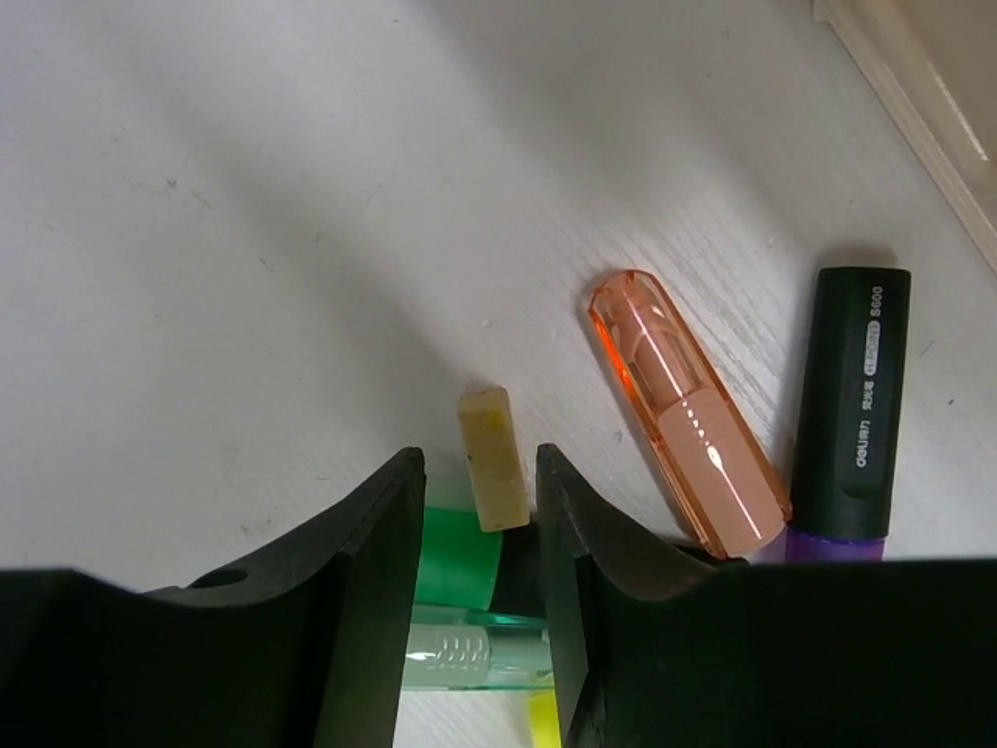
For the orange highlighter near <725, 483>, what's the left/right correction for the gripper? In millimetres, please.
It comes to 65 millimetres to the right.
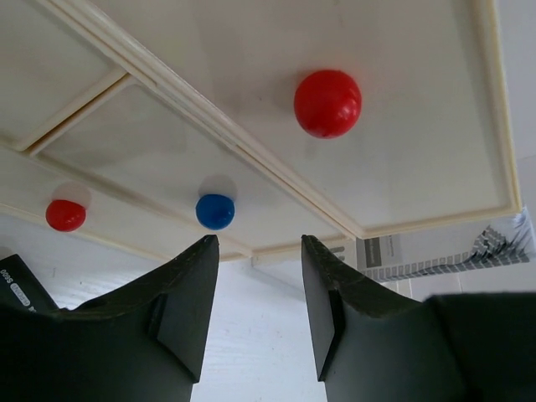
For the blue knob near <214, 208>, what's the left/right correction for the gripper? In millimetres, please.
It comes to 21 millimetres to the left.
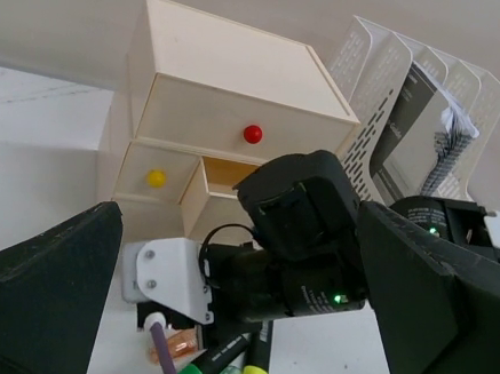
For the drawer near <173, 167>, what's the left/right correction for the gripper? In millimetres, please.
It comes to 77 millimetres to the left.
